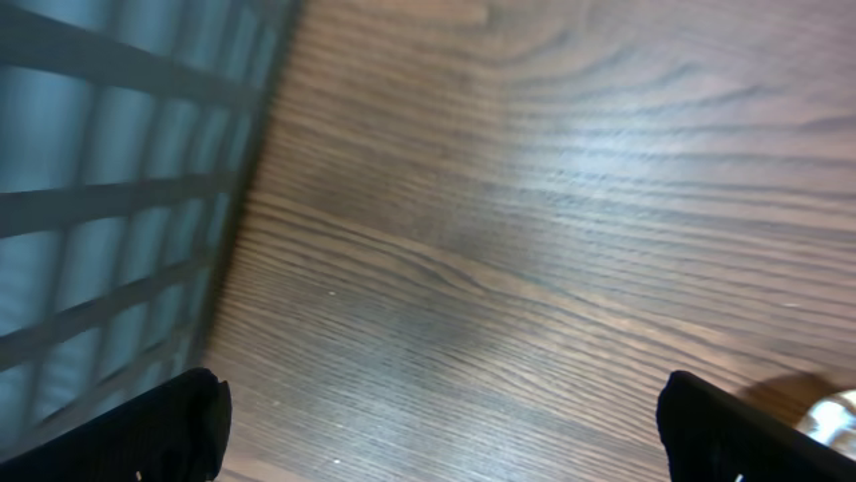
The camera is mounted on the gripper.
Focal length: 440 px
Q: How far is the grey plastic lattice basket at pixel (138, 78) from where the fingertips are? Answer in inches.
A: 4.3 inches
